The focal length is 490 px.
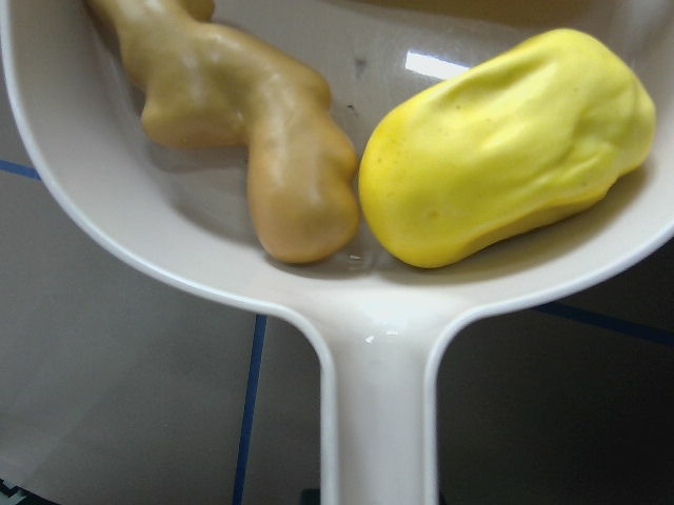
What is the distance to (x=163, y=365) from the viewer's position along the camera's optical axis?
47.4 centimetres

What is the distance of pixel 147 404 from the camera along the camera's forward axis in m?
0.493

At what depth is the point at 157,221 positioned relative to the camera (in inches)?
6.36

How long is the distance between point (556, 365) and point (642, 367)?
2.25 inches

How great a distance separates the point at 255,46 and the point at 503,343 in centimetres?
29.8

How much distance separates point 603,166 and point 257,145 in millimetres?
102

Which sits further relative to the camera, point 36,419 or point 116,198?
point 36,419

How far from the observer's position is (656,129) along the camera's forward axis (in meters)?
0.159

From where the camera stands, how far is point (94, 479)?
1.785ft

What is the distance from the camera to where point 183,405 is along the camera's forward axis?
48.1 centimetres

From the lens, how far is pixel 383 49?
0.189 meters

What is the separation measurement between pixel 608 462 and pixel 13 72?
43.6cm

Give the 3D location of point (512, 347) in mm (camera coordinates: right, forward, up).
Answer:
(133, 373, -70)

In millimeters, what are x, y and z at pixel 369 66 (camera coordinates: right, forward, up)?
(12, 190, 73)

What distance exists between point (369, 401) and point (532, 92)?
93 mm

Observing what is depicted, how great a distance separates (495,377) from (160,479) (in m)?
0.365

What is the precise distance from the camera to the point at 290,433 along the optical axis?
45.4cm

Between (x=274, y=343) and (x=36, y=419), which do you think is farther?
(x=36, y=419)

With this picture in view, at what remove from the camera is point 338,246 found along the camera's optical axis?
0.159 meters

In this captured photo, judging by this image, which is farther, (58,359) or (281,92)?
(58,359)

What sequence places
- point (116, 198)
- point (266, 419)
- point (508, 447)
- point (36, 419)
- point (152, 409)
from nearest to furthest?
point (116, 198), point (508, 447), point (266, 419), point (152, 409), point (36, 419)

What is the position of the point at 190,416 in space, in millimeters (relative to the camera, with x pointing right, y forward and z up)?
(-145, 482, -158)

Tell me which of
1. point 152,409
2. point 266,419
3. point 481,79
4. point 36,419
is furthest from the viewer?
point 36,419
